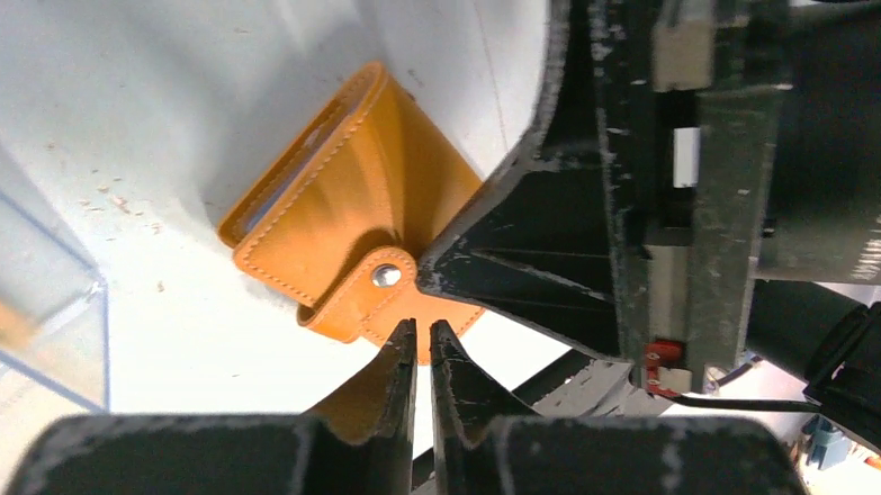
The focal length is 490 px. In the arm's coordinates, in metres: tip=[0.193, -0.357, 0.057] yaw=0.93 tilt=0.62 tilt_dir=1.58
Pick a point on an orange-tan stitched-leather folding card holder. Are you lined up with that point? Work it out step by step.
Orange-tan stitched-leather folding card holder: pixel (330, 227)
Where the gripper would land if lowered straight down: (378, 285)
Offset right in the image ≈ -0.014 m
Offset up in the image ≈ 0.026 m
Image right, in the arm's axes = (cos(yaw), sin(yaw)) = (cos(0.93), sin(0.93)) = (0.598, 0.802)
Image up, in the arm's axes = (-sin(yaw), cos(yaw)) = (-0.802, 0.598)
Move = offset right · image right + offset up · image up = -0.014 · (0.598, 0.802) + 0.026 · (-0.802, 0.598) = (-0.029, 0.004) m
Goal = tip + move = (0.193, -0.357) + (-0.029, 0.004) = (0.164, -0.353) m
Length of the move = √((-0.029)² + 0.004²) = 0.029 m
Lined up (within 0.02 m)? 0.029 ≥ 0.02, so no
